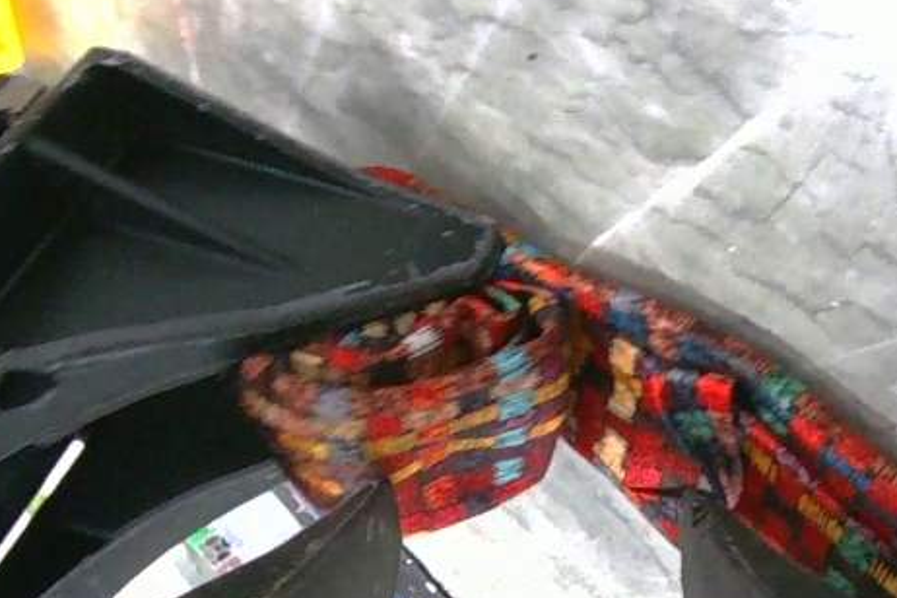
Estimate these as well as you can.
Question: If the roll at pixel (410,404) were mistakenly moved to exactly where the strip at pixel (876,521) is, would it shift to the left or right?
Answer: Right.

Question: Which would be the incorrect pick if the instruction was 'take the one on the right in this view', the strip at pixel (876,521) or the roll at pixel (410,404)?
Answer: The roll.

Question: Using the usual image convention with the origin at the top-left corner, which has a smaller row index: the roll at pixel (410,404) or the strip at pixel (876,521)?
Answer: The roll.

